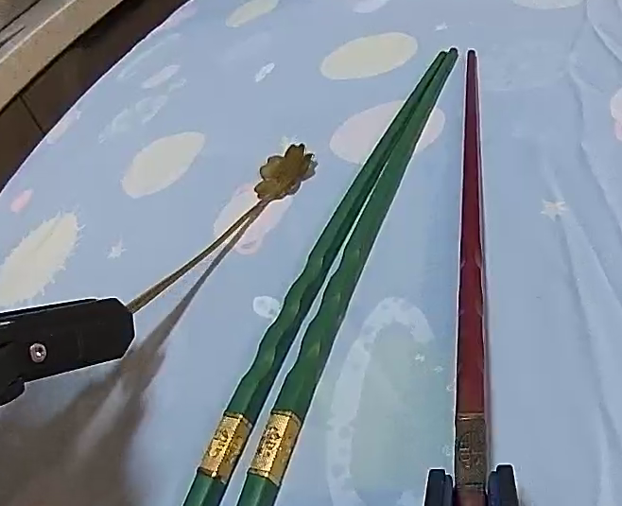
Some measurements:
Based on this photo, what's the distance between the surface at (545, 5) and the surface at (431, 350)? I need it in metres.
About 0.230 metres.
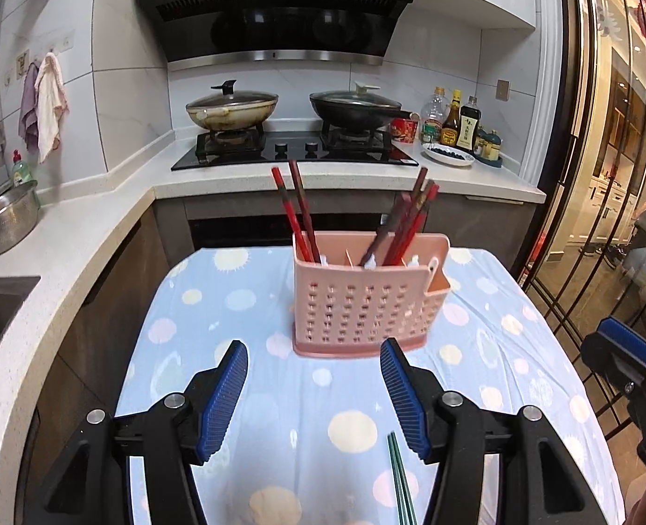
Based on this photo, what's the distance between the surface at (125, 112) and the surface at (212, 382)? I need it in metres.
About 0.944 metres.
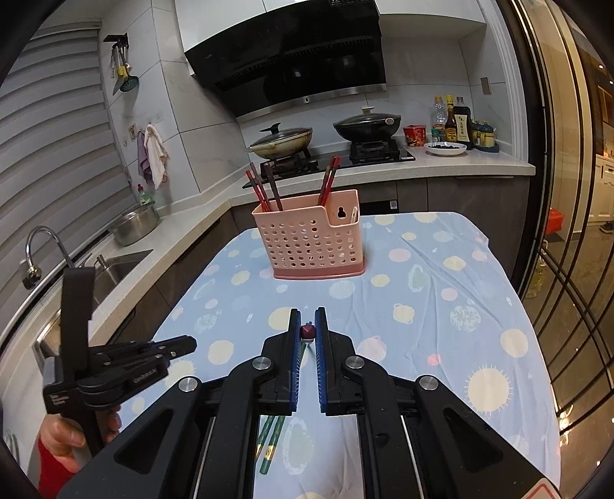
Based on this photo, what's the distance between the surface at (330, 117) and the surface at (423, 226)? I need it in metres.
About 0.998 metres.
